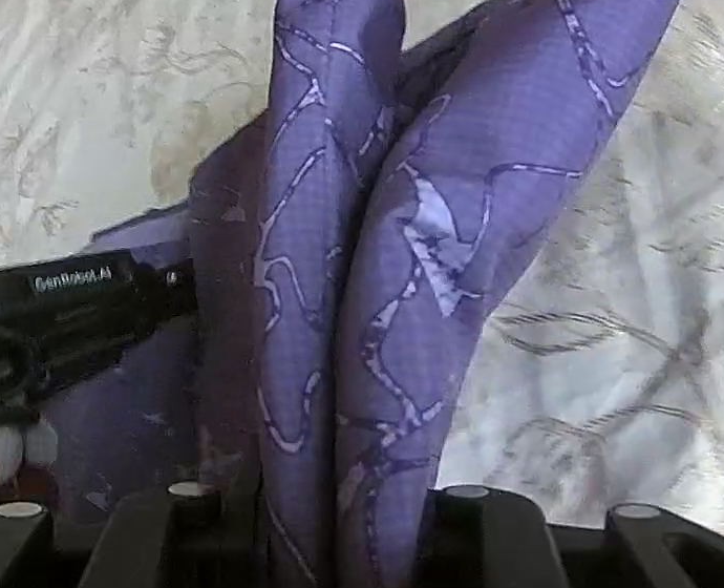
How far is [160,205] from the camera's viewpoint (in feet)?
1.299

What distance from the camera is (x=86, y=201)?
0.448 m

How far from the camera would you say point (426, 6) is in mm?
314

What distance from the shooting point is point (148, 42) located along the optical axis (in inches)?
18.40

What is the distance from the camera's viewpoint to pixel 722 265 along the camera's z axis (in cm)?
19.7

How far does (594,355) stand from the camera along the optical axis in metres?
0.214

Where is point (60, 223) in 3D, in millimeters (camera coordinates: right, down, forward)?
(-186, -44, 458)

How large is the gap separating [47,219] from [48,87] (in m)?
0.134

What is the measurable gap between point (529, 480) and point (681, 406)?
48mm

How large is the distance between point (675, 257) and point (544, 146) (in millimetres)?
122

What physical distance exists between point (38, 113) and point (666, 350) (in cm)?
49.2

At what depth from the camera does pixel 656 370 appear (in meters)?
0.201

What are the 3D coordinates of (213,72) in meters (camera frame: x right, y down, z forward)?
(-0.080, -0.120, 0.406)

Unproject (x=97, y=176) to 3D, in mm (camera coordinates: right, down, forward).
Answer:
(-159, -71, 448)

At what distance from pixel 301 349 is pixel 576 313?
0.435ft

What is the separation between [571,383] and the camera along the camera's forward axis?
0.708 ft

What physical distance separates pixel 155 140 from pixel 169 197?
49 mm

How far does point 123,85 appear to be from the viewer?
0.469 m
